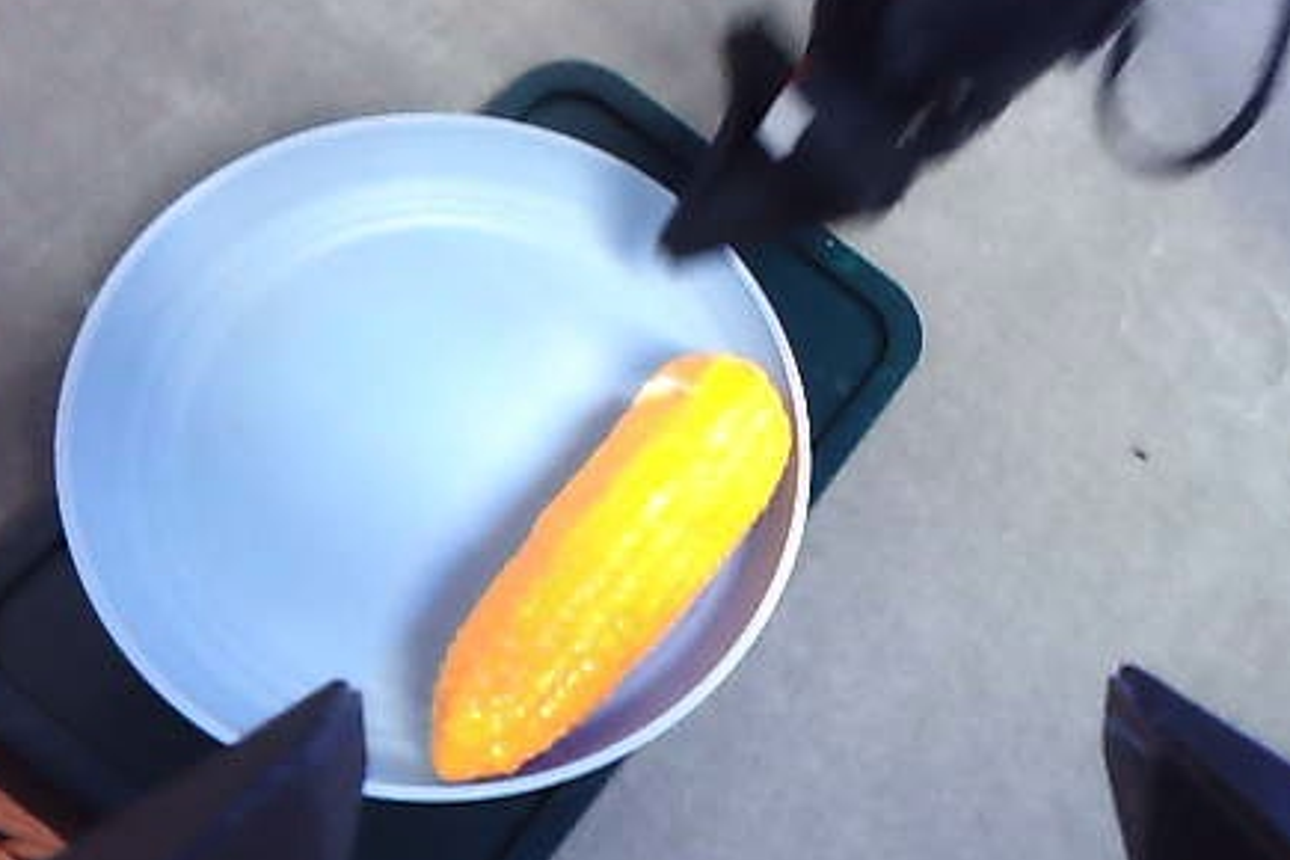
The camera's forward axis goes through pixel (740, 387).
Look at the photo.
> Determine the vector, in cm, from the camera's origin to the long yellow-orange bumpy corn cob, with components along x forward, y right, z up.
[35.9, -1.8, -2.7]
